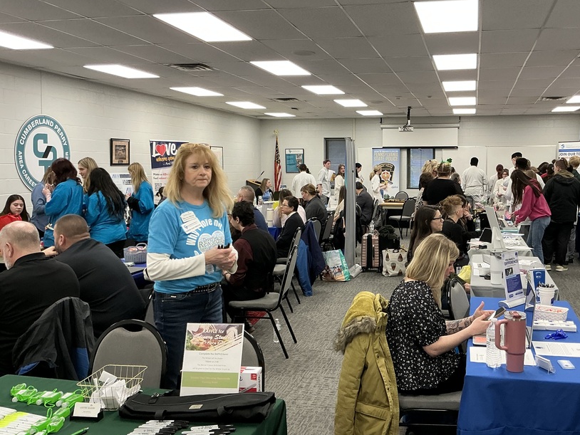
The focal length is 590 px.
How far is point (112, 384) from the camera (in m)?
2.109
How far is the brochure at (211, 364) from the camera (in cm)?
216.3
